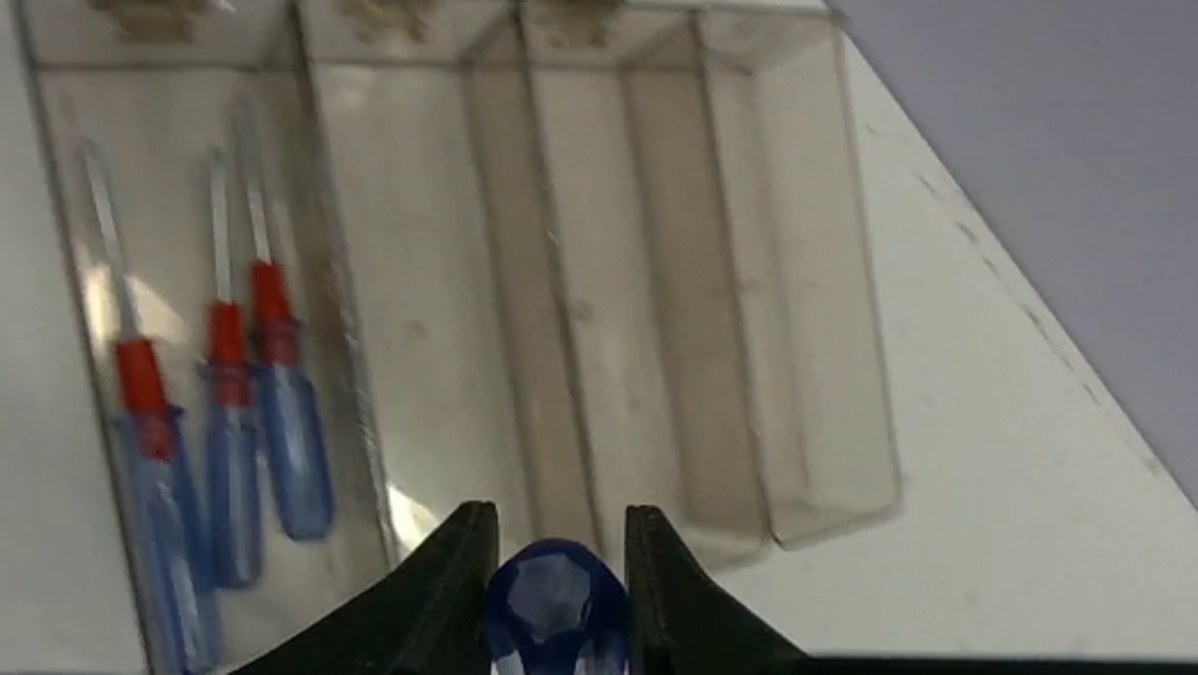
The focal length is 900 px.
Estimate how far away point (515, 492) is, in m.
0.382
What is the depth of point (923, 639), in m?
0.497
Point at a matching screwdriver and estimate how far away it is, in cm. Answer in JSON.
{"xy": [232, 499], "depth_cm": 31.6}
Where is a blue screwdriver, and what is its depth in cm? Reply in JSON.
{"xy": [290, 400], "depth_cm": 32.5}
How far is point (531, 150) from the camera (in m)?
0.335
